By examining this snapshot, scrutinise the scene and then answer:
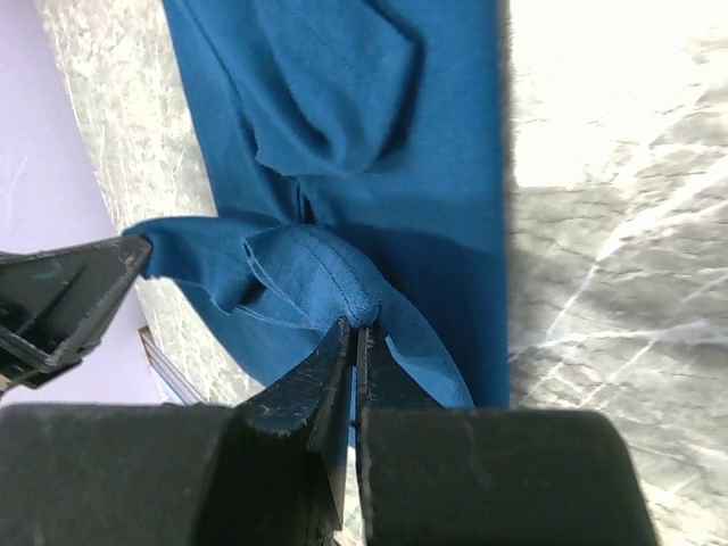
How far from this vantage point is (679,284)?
0.123m

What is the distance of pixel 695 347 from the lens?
0.415ft

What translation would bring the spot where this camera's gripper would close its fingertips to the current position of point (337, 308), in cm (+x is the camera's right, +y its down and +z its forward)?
(-0.7, -0.6, 0.1)

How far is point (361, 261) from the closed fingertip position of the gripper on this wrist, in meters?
0.029

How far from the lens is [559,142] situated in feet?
0.435

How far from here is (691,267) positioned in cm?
12.0

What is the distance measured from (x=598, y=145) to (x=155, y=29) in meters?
0.291

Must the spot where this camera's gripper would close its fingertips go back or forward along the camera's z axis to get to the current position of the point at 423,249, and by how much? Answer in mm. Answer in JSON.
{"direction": "forward", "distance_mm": 30}

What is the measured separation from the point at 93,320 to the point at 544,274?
0.241 metres

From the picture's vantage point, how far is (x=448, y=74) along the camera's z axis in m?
0.143

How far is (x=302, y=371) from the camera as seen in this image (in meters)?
0.096

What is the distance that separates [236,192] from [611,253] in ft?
0.686

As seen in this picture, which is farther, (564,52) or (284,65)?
(284,65)

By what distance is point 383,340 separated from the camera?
0.393 ft

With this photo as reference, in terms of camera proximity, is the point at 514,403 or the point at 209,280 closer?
the point at 514,403

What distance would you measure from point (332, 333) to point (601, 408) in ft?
0.335

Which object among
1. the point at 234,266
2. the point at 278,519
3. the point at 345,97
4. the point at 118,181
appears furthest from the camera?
the point at 118,181

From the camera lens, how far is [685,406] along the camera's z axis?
135 mm

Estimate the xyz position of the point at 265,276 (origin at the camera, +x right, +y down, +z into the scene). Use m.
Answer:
(-0.048, 0.003, 0.199)

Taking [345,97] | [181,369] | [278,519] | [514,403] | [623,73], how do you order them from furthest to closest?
1. [181,369]
2. [514,403]
3. [345,97]
4. [623,73]
5. [278,519]

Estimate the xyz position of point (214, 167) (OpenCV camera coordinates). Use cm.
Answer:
(-10.0, -6.5, 28.2)

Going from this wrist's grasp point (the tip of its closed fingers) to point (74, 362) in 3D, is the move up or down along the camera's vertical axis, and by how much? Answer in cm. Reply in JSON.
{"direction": "down", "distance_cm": 3.6}

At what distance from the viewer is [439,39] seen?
0.461ft

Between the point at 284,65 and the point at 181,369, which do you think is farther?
the point at 181,369

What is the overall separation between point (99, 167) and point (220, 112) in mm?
370

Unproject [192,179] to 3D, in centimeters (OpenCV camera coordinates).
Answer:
(-13.6, -6.9, 33.7)

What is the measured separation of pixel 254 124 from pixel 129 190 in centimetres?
33.5
